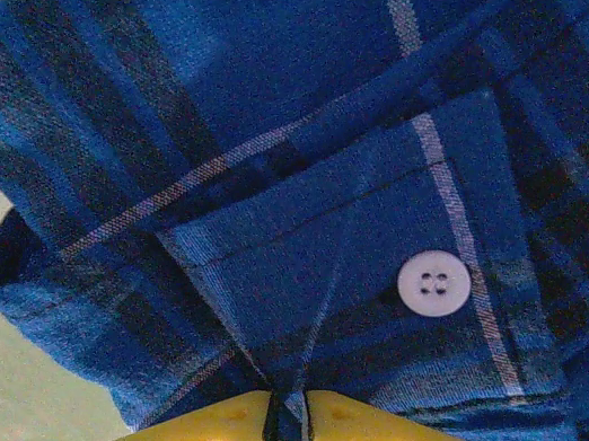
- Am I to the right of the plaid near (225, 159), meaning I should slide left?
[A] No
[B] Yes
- B
